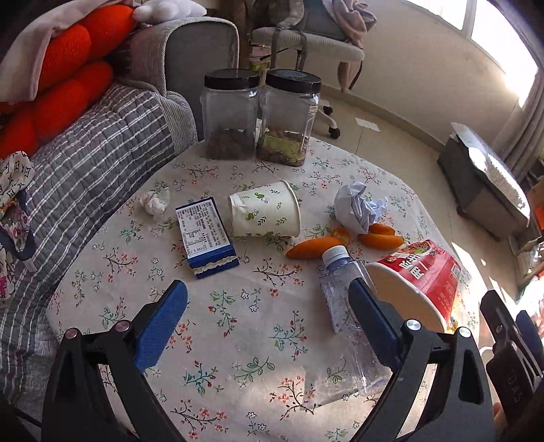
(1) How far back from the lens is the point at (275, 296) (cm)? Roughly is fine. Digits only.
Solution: 23
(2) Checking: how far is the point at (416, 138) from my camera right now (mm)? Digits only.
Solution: 1259
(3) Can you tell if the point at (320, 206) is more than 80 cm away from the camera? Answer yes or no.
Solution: no
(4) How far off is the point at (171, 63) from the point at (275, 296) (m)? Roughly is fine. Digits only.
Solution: 0.40
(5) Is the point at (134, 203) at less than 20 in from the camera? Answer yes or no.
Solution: yes
